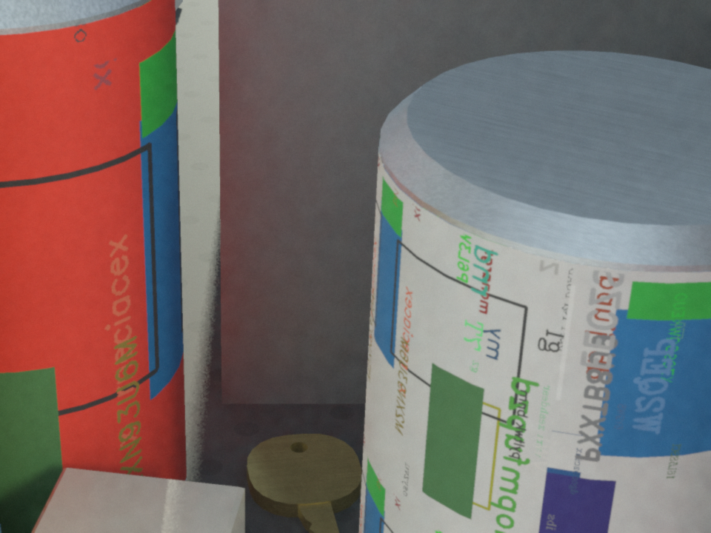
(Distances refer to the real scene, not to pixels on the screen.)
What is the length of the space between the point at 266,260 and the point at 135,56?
9.0 centimetres

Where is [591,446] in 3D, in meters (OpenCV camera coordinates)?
(0.034, 0.026, 0.205)

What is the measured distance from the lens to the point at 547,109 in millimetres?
225

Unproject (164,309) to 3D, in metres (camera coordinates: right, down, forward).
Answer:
(-0.037, 0.008, 0.273)

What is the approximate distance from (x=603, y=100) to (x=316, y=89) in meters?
0.09

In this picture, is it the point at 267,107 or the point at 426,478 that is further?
the point at 267,107

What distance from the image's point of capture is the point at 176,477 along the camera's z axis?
297 mm

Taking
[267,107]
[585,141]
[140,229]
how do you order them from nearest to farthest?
[585,141], [140,229], [267,107]

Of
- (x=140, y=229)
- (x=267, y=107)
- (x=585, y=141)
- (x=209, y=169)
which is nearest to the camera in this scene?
(x=585, y=141)

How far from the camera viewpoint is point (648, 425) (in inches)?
7.97

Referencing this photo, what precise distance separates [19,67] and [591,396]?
0.10 metres

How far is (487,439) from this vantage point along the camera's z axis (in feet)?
0.69

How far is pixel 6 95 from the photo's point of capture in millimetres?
229

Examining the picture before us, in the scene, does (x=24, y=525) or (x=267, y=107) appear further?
(x=267, y=107)

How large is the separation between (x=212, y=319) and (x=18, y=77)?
0.504 ft

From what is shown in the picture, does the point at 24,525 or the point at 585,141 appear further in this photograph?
the point at 24,525

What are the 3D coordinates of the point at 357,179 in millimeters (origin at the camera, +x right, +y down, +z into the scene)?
(0, -19, 314)

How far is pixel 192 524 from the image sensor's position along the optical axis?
250 millimetres

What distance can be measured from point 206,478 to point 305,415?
33 mm

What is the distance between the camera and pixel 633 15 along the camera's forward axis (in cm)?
29.9

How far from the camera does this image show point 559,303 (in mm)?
195

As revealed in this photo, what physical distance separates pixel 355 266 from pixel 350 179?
0.02 m

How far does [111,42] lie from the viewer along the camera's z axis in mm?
236
